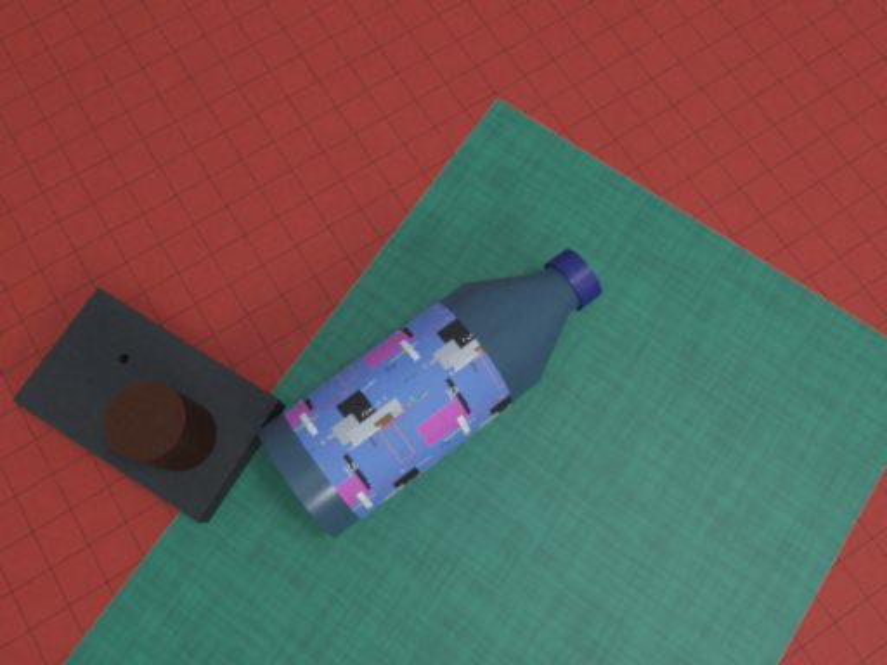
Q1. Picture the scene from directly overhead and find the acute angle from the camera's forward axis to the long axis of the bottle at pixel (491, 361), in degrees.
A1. 52°.

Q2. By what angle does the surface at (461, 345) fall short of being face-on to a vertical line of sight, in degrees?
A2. 2°.

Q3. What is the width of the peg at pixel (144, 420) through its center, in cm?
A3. 3.6 cm.

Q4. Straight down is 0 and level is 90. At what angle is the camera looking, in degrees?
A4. 15°.

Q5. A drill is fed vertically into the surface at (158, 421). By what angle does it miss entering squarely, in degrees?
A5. 0°.

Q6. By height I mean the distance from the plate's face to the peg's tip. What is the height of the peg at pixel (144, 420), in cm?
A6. 5.1 cm.

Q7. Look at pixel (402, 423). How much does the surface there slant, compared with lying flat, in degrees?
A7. 21°.

